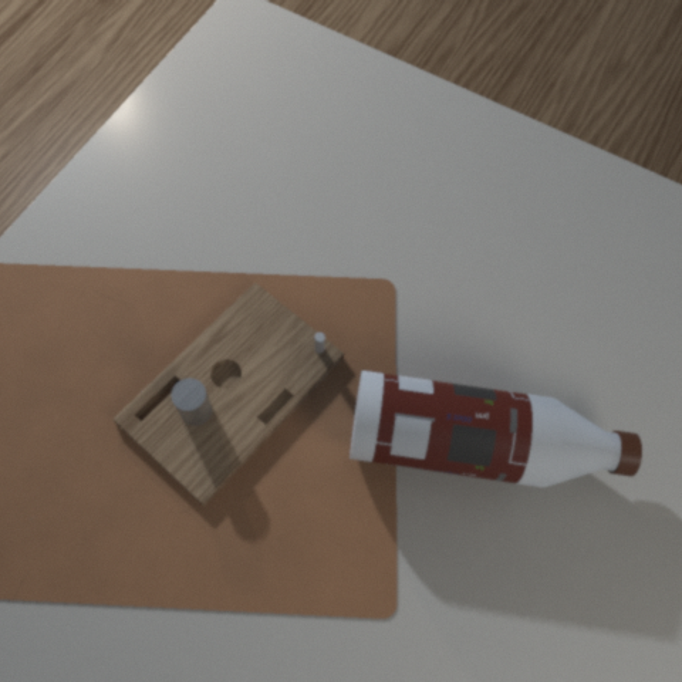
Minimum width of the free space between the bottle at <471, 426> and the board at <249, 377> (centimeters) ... 2.8
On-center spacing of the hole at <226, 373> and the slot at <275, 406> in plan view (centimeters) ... 4.5
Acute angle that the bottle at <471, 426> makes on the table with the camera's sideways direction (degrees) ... 8
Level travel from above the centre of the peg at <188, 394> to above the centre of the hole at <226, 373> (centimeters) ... 3.5
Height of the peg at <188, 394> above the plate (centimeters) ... 3.6
